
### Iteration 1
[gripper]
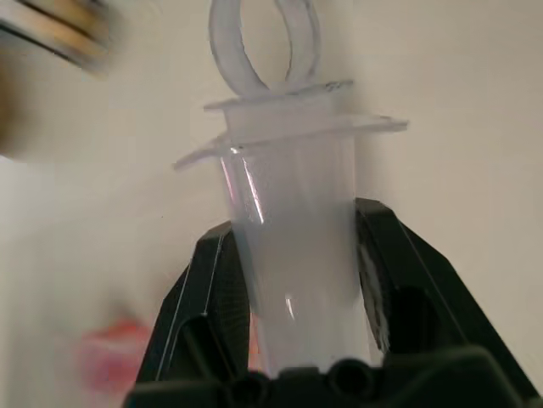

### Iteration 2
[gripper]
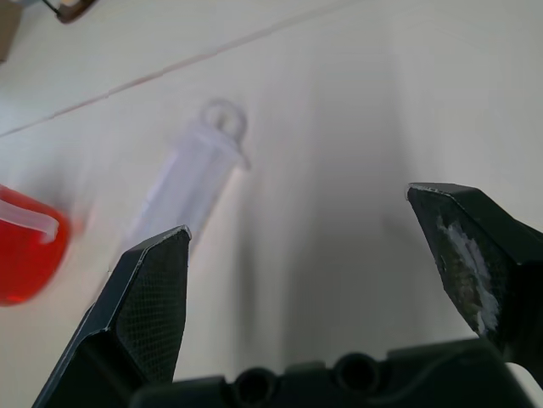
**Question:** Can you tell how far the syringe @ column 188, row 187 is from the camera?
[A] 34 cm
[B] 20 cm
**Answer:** [B]

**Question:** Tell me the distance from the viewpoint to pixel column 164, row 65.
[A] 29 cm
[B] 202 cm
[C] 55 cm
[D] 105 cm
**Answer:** [A]

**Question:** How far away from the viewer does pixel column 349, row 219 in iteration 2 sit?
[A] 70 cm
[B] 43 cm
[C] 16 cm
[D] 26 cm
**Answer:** [C]

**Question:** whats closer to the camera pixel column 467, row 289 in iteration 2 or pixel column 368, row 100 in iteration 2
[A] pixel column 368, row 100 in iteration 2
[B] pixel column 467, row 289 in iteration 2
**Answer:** [B]

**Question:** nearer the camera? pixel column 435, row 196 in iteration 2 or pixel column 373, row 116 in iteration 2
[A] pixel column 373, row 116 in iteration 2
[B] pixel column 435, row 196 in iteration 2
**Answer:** [B]

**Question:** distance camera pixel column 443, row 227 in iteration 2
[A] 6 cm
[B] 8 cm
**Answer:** [B]

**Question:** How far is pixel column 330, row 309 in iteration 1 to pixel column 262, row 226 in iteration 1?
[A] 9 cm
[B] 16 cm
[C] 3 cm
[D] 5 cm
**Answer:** [C]

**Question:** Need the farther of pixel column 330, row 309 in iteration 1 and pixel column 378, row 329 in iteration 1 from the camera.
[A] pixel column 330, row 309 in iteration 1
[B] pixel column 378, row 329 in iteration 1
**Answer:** [A]

